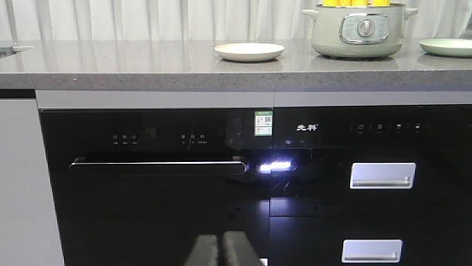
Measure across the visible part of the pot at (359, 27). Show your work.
Actual size ≈ 12.3 cm
Opposite edges: (359, 7), (361, 57)
Size in pixels = √((361 − 359)² + (57 − 7)²) = 50 px
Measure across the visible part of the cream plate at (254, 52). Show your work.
Actual size ≈ 17.3 cm
Opposite edges: (216, 52), (281, 52)
Size in pixels = 281 − 216 = 65 px
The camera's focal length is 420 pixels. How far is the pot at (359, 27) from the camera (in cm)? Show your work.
Distance from the camera = focal length × actual size / size in pixels = 420 × 12.3 / 50 = 103.3 cm
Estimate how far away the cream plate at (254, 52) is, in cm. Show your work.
Distance from the camera = focal length × actual size / size in pixels = 420 × 17.3 / 65 = 111.8 cm
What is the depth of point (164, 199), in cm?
113.7
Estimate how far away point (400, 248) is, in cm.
119.8
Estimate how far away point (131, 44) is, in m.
1.472
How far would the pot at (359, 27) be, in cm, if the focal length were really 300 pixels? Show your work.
Distance from the camera = focal length × actual size / size in pixels = 300 × 12.3 / 50 = 73.8 cm
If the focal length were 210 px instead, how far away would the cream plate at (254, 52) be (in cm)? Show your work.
Distance from the camera = focal length × actual size / size in pixels = 210 × 17.3 / 65 = 55.9 cm
